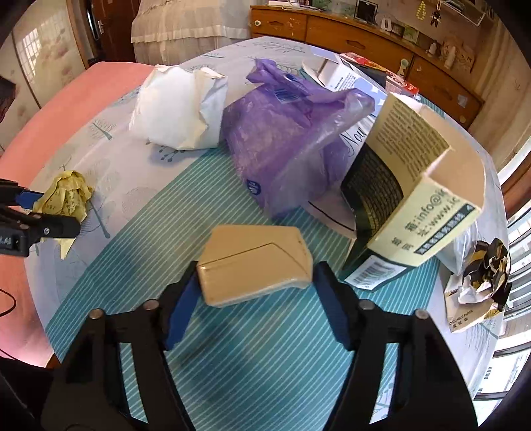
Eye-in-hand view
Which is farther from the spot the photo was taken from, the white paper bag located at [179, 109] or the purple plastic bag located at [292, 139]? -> The more distant is the white paper bag.
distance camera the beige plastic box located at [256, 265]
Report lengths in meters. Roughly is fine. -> 0.10 meters, roughly.
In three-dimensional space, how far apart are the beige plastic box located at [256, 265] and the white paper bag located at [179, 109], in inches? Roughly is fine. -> About 5 inches.
